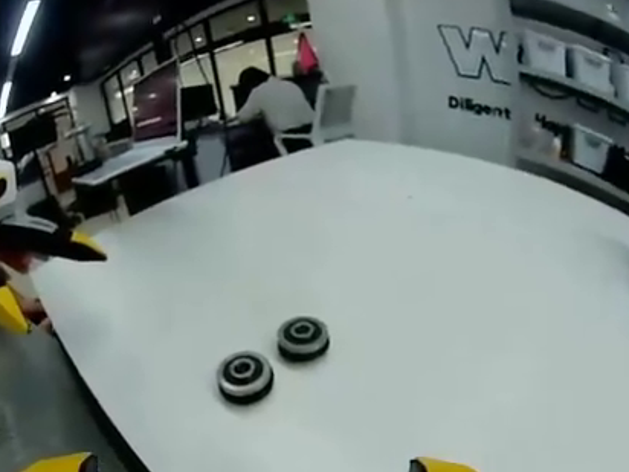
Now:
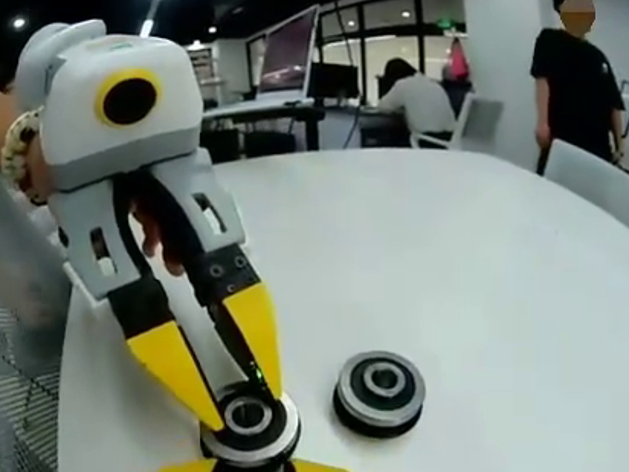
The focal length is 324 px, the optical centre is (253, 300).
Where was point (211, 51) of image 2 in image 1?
[68, 99]
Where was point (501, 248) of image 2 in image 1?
[363, 226]
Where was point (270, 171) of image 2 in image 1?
[170, 216]
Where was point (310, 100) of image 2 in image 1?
[185, 142]
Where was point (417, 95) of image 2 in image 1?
[273, 97]
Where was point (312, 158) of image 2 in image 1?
[198, 194]
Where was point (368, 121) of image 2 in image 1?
[231, 134]
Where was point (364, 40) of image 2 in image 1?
[213, 52]
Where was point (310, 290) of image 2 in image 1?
[240, 299]
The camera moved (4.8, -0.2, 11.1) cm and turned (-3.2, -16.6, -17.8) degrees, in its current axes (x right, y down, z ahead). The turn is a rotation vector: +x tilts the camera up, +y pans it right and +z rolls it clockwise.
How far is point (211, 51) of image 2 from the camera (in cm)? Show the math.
In image 1: (68, 99)
Lens distortion: too large to triangulate
Estimated depth ≈ 401.7 cm
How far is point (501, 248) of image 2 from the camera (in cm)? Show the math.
In image 1: (363, 226)
Lens distortion: too large to triangulate
Estimated depth ≈ 27.0 cm
